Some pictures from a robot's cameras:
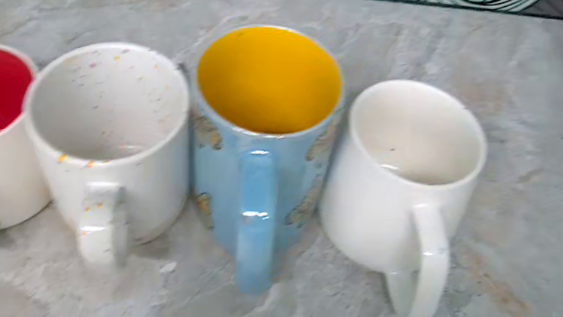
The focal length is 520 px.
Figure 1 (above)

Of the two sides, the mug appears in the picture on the right.
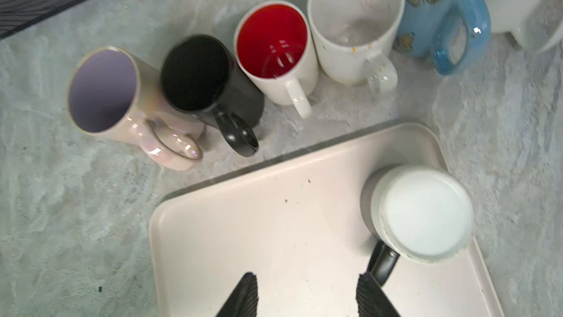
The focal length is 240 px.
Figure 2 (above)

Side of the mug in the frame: left.
